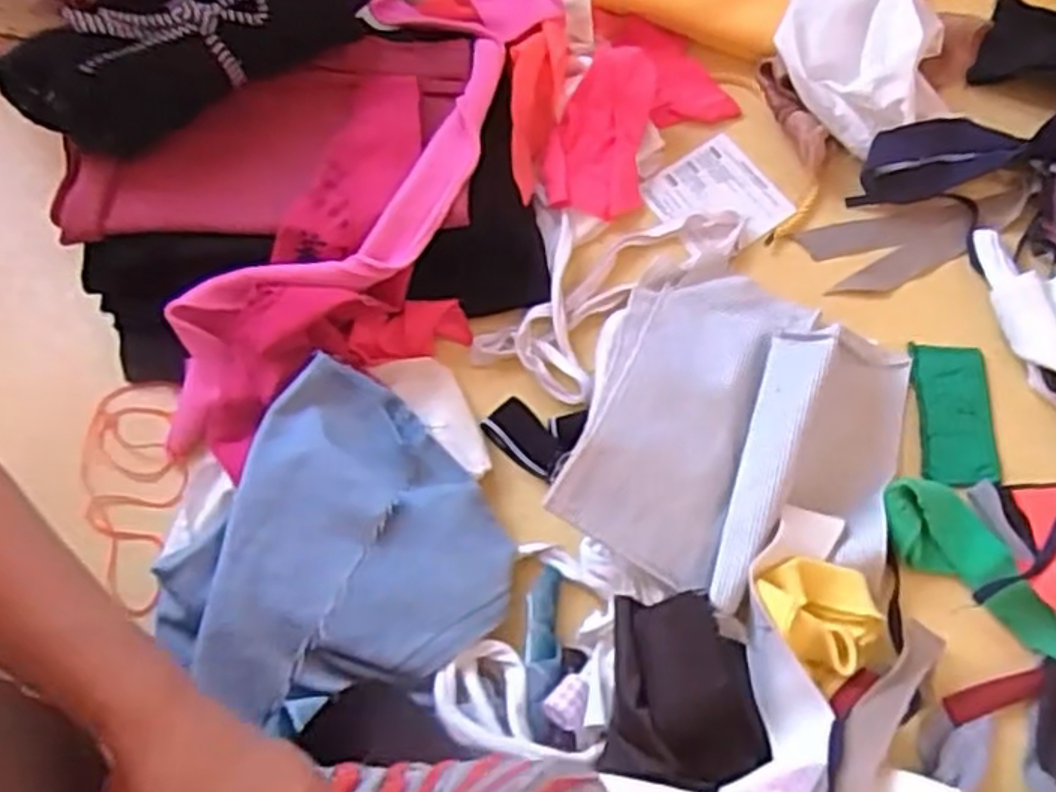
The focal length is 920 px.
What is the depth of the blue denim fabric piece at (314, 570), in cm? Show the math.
Endpoints: (439, 439), (205, 693)
Actual size ≈ 21.0 cm
Apparent size = √((439 - 205)² + (693 - 439)²) = 345 px
Distance = focal length · actual size / apparent size = 920 · 21.0 / 345 = 56.0 cm
